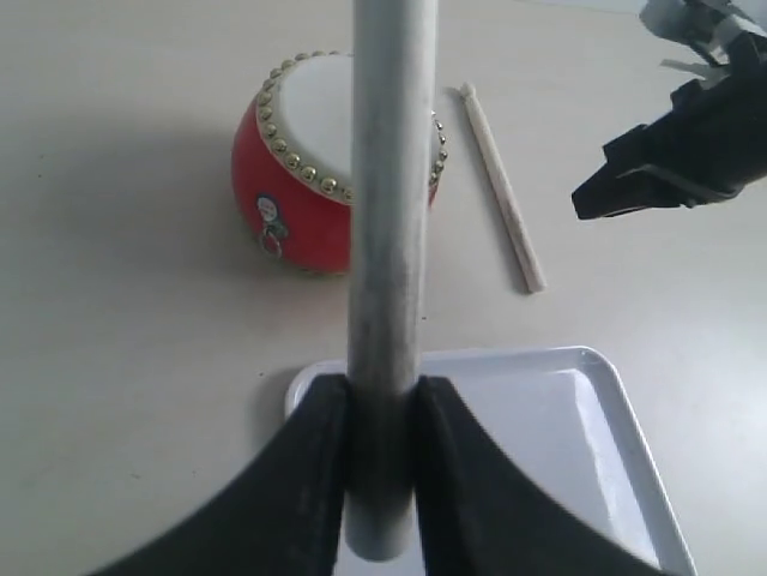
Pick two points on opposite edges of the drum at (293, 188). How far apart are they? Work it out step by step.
True size ≈ 12.7 cm
Opposite edges: (293, 60), (293, 263)
Apparent size = 263 - 60 = 203 px
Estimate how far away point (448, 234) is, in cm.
48.4
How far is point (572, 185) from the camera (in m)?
0.571
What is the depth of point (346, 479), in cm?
10.9
